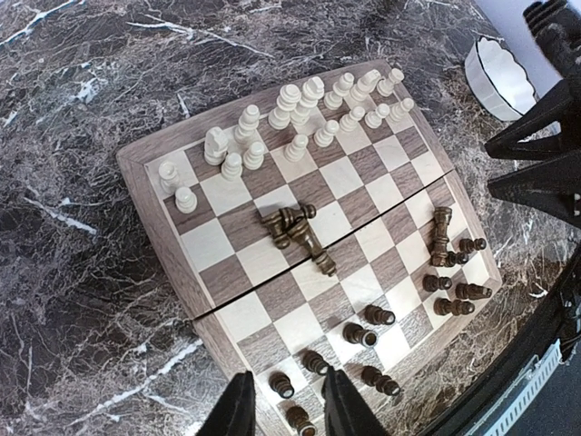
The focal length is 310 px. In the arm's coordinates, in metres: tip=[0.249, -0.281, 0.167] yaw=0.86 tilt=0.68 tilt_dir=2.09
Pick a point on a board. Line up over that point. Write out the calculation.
Board: at (263, 306)
Going straight down, the gripper lands at: (243, 332)
Error right in the image: about 0.016 m
Error up in the image: about 0.019 m
Image right, in the arm's axes = (cos(yaw), sin(yaw)) = (cos(0.86), sin(0.86)) = (0.652, 0.758)
Image up, in the arm's axes = (-sin(yaw), cos(yaw)) = (-0.758, 0.652)
Move = error right * image right + error up * image up = 0.016 * (0.652, 0.758) + 0.019 * (-0.758, 0.652) = (-0.004, 0.025) m
New position = tip + move = (0.249, -0.281) + (-0.004, 0.025) = (0.245, -0.256) m
Distance to move = sqrt((-0.004)^2 + 0.025^2) = 0.025 m
Already lined up (within 0.02 m)? 0.025 >= 0.02, so no
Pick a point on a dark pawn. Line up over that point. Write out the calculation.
Dark pawn: at (372, 377)
Going straight down, the gripper lands at: (243, 332)
Error right in the image: about 0.100 m
Error up in the image: about -0.044 m
Image right, in the arm's axes = (cos(yaw), sin(yaw)) = (cos(0.86), sin(0.86)) = (0.652, 0.758)
Image up, in the arm's axes = (-sin(yaw), cos(yaw)) = (-0.758, 0.652)
Move = error right * image right + error up * image up = 0.100 * (0.652, 0.758) + (-0.044) * (-0.758, 0.652) = (0.099, 0.047) m
New position = tip + move = (0.249, -0.281) + (0.099, 0.047) = (0.348, -0.234) m
Distance to move = sqrt(0.099^2 + 0.047^2) = 0.110 m
Already lined up (within 0.02 m)? 0.110 >= 0.02, so no
